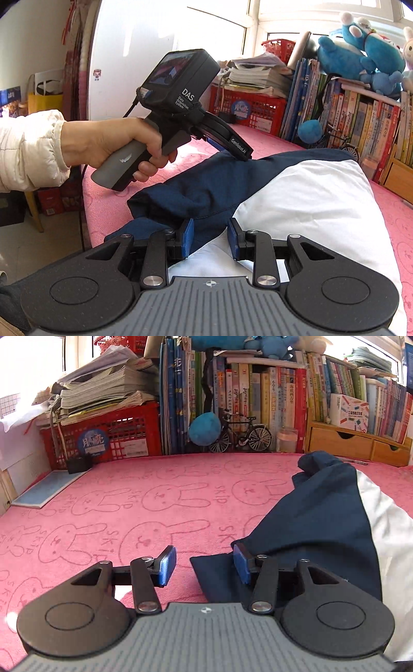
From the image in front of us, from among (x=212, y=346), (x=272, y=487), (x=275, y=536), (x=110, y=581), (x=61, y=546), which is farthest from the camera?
(x=212, y=346)

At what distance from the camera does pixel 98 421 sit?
38.3 cm

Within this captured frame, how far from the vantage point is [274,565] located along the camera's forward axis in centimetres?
9.1

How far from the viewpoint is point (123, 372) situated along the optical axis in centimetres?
29.1

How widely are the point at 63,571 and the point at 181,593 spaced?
134 mm

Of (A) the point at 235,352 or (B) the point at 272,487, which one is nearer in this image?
(B) the point at 272,487

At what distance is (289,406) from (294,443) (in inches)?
3.88

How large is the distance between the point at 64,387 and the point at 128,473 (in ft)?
1.083

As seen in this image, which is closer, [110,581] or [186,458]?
[110,581]

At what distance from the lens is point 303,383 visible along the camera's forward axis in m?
0.351

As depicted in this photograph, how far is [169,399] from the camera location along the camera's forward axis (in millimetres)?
377

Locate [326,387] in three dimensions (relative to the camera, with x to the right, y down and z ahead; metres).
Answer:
(0.343, -0.330, 0.394)

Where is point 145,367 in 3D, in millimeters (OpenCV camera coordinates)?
(-136, -306, 339)

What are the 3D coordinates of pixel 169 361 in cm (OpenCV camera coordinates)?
(-7.8, -30.9, 33.1)

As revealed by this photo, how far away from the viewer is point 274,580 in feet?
0.248

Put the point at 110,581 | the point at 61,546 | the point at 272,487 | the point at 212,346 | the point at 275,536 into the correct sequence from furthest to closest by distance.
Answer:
1. the point at 212,346
2. the point at 272,487
3. the point at 61,546
4. the point at 275,536
5. the point at 110,581

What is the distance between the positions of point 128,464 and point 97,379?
21.6 centimetres

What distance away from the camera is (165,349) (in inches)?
12.33

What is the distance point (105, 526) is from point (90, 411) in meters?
0.248

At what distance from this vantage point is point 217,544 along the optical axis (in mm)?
195

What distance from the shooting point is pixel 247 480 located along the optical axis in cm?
31.7

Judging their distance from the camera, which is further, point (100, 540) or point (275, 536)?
point (100, 540)

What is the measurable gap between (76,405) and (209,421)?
31.4 cm
